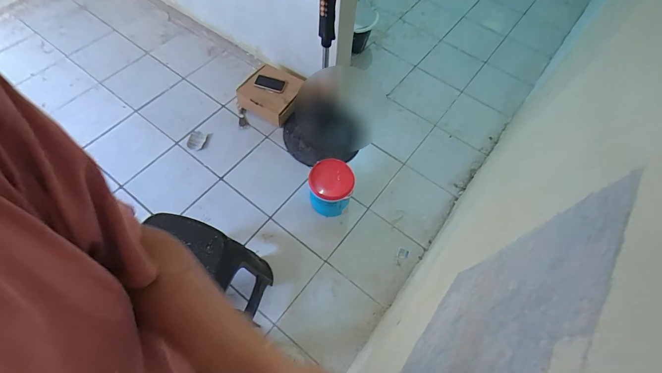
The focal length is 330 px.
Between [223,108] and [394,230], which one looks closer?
[394,230]

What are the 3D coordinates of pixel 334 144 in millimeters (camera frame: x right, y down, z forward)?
(17, -196, 1538)

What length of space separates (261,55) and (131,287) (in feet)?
5.336

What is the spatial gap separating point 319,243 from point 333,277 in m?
0.145

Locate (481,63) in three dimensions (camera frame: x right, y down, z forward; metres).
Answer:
(0.825, -0.676, 1.820)

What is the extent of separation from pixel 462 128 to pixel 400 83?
0.391 metres

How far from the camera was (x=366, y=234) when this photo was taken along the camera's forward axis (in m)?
1.395

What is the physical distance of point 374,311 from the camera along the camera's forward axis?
1246 mm

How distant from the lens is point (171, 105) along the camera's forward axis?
1584 millimetres

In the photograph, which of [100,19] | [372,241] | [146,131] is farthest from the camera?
[100,19]

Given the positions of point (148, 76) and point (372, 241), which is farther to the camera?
point (148, 76)

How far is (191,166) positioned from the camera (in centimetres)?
149.3

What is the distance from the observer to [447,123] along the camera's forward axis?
1649 millimetres

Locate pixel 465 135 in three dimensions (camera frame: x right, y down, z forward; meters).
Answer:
(0.654, -0.250, 1.618)

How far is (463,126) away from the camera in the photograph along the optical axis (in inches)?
64.64

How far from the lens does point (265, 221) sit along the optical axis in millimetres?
1379

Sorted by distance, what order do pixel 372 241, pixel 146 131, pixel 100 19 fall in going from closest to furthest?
1. pixel 372 241
2. pixel 146 131
3. pixel 100 19

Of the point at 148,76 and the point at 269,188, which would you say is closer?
the point at 269,188

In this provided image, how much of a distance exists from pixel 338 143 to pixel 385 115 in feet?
0.949

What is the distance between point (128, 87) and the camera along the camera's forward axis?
5.371ft

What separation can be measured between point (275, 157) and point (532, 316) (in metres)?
1.361

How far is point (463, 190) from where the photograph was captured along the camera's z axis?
149.5 centimetres

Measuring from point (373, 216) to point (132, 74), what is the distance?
4.535 feet
